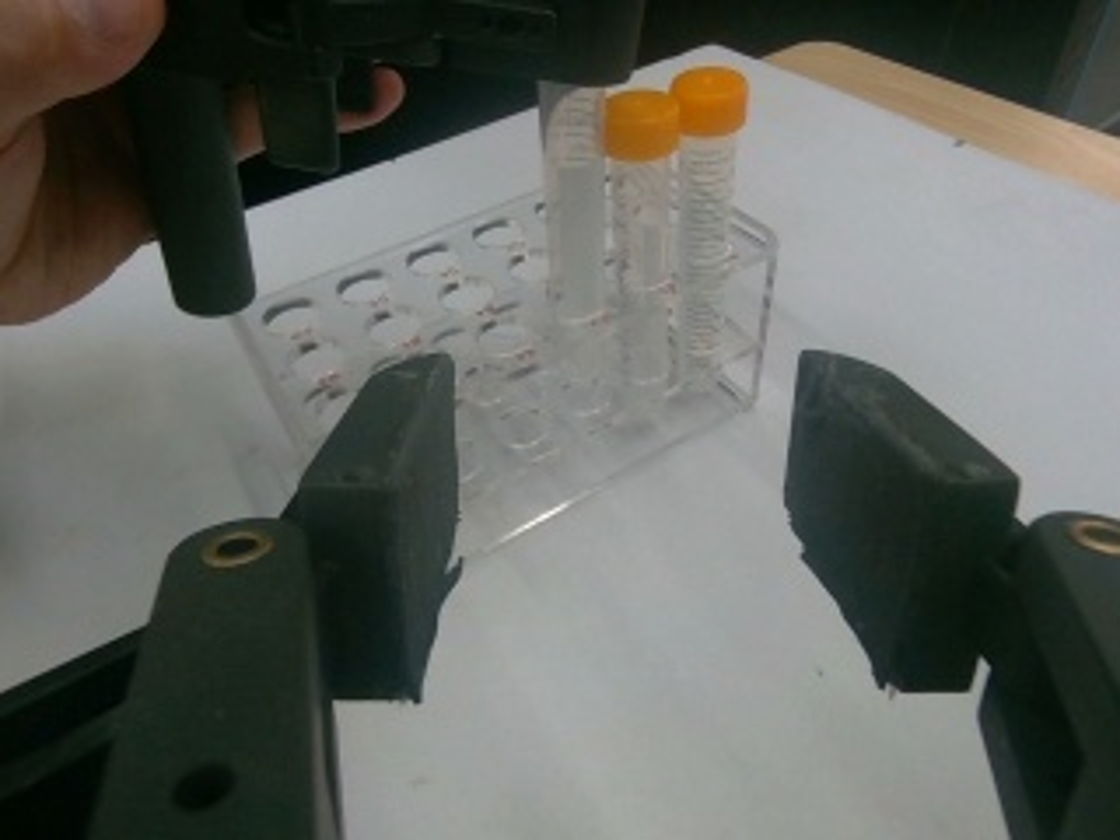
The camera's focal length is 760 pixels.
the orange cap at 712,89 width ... 1.8 centimetres
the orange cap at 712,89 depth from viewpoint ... 19.9 centimetres
